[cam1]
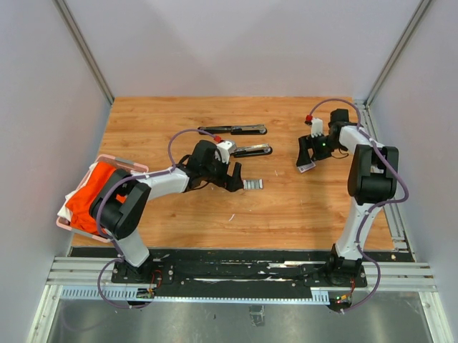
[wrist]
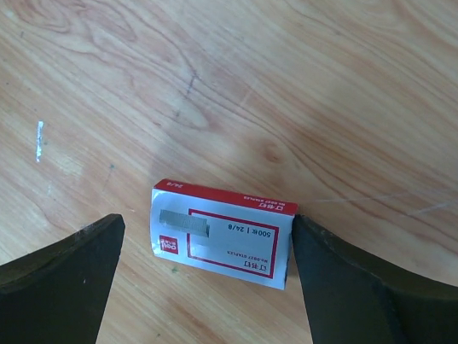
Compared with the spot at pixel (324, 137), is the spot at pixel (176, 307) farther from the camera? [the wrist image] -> yes
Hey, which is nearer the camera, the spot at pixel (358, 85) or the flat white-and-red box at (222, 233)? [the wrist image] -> the spot at pixel (358, 85)
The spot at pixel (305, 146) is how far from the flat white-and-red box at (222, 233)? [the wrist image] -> 5.4 cm
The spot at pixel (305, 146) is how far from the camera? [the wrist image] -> 14.0 cm
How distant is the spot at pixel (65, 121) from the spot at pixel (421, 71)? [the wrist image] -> 16.9 cm
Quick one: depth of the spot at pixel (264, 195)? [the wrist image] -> 15.3 cm
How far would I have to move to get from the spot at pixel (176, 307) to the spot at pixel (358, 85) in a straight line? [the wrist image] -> 15.2 cm
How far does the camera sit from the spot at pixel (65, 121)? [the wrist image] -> 17.9 cm
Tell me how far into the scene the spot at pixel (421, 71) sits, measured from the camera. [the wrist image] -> 11.9 cm
